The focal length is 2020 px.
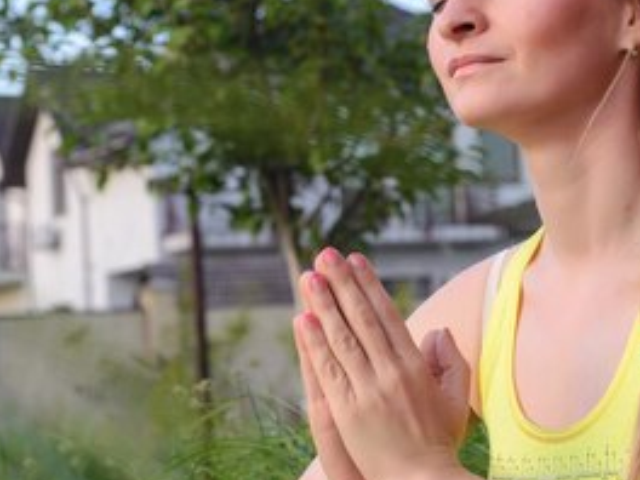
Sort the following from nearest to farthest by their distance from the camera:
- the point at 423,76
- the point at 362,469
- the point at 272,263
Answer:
the point at 362,469
the point at 423,76
the point at 272,263

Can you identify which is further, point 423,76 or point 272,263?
point 272,263

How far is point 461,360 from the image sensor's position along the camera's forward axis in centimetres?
189

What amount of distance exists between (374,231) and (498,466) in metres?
7.77

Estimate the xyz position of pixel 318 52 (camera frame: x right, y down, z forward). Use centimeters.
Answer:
(-1, -90, 961)

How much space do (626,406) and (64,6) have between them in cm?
791

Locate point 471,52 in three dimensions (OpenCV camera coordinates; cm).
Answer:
(15, -19, 204)

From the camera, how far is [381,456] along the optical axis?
5.87 feet

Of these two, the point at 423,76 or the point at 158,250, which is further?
the point at 158,250

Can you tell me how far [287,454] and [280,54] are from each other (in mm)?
6679

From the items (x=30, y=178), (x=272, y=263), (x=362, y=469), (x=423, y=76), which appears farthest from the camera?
(x=30, y=178)

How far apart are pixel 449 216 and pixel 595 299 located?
3146 centimetres

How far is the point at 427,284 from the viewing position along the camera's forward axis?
3282cm

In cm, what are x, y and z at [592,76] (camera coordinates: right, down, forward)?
(28, -17, 208)

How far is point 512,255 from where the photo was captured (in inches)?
91.0

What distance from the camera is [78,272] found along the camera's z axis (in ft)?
122

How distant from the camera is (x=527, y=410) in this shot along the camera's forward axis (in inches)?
82.7

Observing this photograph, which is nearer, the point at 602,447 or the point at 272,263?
the point at 602,447

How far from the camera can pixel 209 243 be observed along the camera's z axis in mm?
32029

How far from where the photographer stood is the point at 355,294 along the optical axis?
1.79 metres

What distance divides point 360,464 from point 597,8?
22.5 inches

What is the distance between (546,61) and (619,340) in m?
0.29

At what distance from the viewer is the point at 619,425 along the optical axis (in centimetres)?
199
